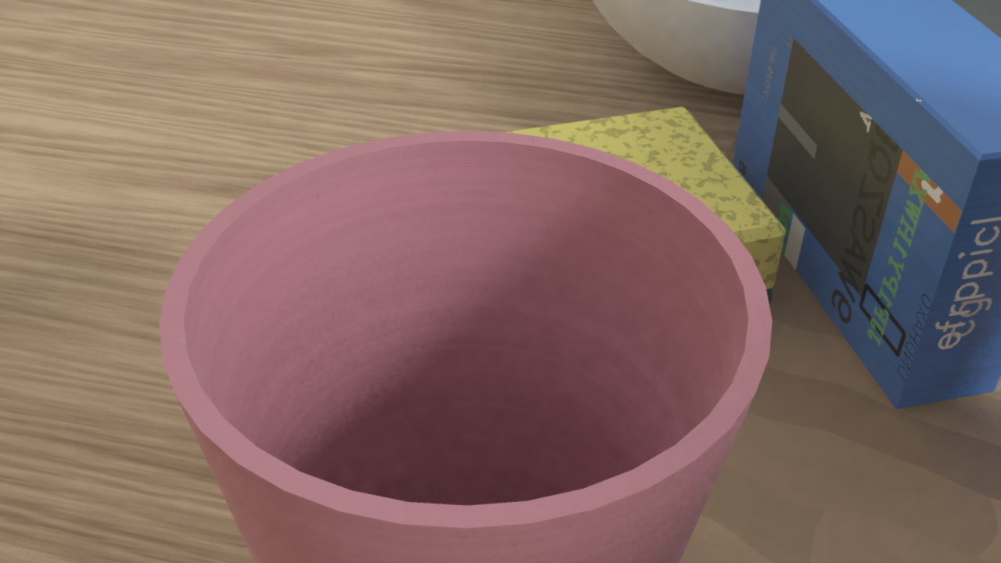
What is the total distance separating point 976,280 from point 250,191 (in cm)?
14.5

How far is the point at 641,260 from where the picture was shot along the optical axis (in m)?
0.173

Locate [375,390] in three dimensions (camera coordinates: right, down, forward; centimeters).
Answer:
(-2.2, 1.9, 19.3)

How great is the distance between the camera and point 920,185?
22.2cm

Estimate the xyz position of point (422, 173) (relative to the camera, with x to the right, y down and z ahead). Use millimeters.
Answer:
(-12, -17, 177)

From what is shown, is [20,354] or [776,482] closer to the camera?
[776,482]

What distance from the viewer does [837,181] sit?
9.99 inches

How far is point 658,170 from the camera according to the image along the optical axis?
0.270 metres

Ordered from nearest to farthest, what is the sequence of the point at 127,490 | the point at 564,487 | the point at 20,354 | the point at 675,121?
the point at 564,487, the point at 127,490, the point at 20,354, the point at 675,121

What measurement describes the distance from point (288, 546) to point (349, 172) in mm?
63

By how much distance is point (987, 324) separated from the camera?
0.232 meters

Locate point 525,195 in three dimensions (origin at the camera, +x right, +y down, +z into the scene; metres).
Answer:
(0.004, -0.014, 0.179)

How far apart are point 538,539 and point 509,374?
78 mm

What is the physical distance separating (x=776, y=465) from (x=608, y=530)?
0.116 metres

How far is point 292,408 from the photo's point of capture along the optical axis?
0.179 metres

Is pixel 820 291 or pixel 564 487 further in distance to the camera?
pixel 820 291

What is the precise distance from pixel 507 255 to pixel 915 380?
105mm

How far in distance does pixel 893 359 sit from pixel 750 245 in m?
0.040

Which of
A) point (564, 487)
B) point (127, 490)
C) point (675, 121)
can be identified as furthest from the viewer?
point (675, 121)

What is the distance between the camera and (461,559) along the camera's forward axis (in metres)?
0.121

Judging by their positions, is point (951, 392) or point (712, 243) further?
point (951, 392)

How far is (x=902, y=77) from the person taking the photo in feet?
0.737

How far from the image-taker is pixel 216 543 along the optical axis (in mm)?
215
